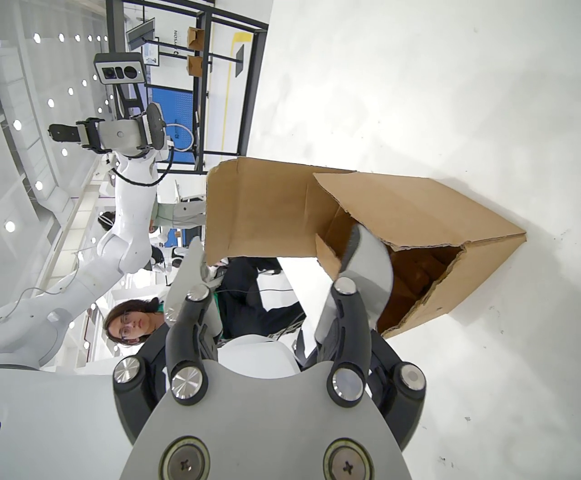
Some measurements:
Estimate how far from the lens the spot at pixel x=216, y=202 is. 13.3 centimetres
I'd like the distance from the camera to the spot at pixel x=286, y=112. 38.3 centimetres
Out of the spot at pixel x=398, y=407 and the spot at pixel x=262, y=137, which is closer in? The spot at pixel x=398, y=407
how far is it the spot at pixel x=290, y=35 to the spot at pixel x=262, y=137 19.3 centimetres
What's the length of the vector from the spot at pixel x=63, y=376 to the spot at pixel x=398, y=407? 48.5 centimetres
